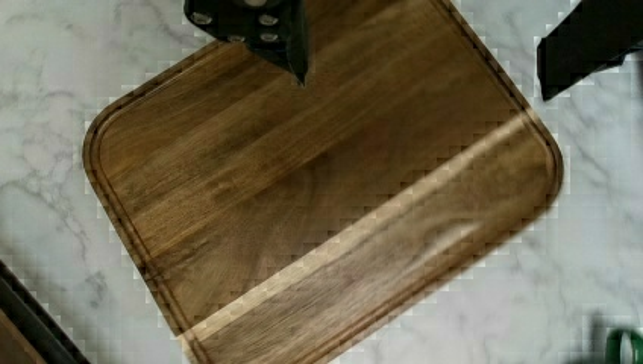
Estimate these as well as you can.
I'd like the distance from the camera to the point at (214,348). Roughly 41.4 centimetres from the viewpoint.
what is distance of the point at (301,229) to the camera Somewhere near 43.4 centimetres.
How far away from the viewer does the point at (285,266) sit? It's roughly 42.8 centimetres from the lens.
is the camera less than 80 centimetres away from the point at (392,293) Yes.
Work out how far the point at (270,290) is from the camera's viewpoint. That's 42.4 centimetres.
